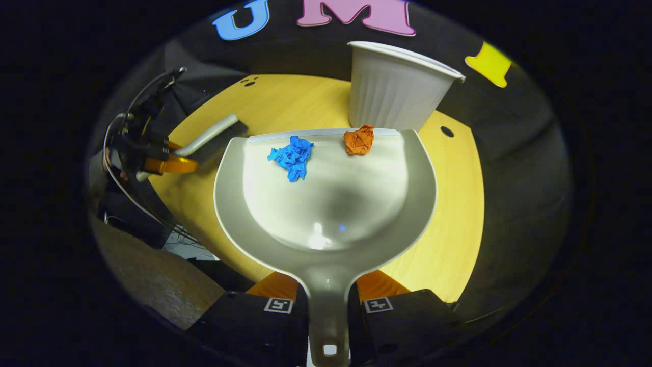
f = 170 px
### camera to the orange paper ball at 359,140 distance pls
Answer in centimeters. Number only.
15.4

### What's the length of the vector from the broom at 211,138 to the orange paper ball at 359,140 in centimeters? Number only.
18.4

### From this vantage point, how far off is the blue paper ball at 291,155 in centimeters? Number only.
15.9

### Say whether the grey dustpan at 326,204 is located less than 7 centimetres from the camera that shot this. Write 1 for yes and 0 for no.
0

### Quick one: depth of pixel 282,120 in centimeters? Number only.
26.8

